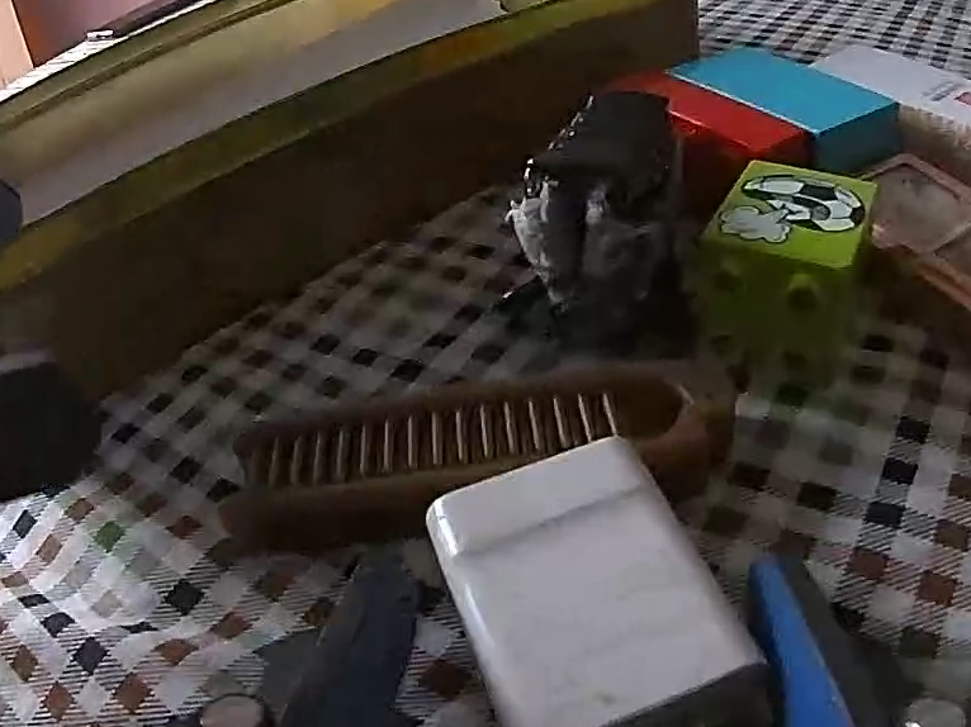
If someone looks at this photo as it is, which side, left or right, should they search for the gold tin at pixel (127, 271)? left
Which border of the frame, right or left, lies nearest the green cube at pixel (782, 242)? right
